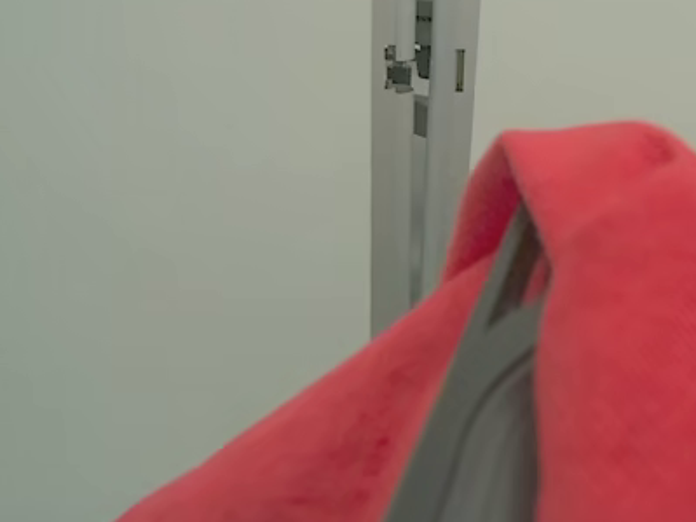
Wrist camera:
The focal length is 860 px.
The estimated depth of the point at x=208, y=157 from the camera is 66cm.
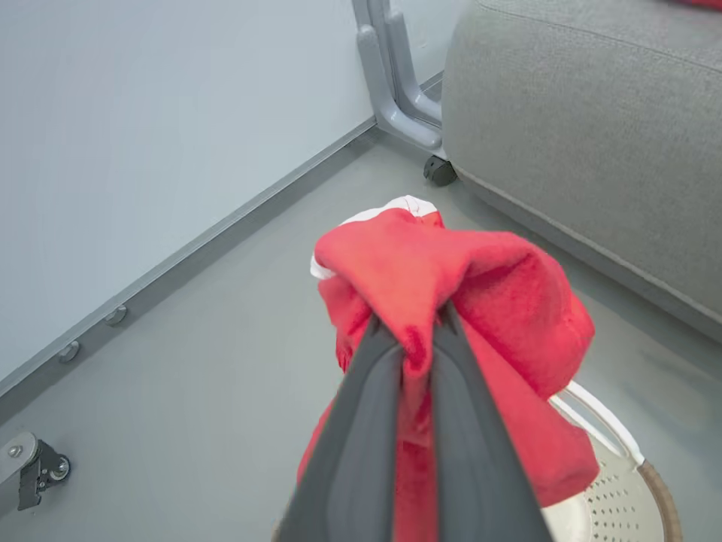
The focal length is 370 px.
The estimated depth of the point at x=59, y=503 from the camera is 50cm.
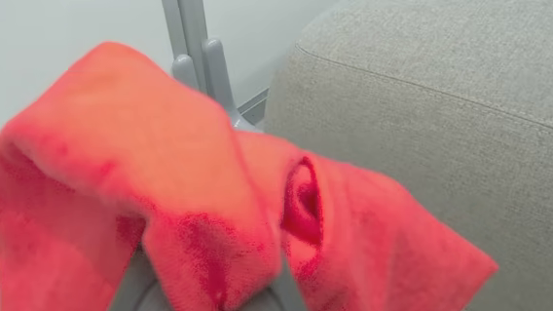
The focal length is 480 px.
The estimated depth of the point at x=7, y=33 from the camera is 50cm.
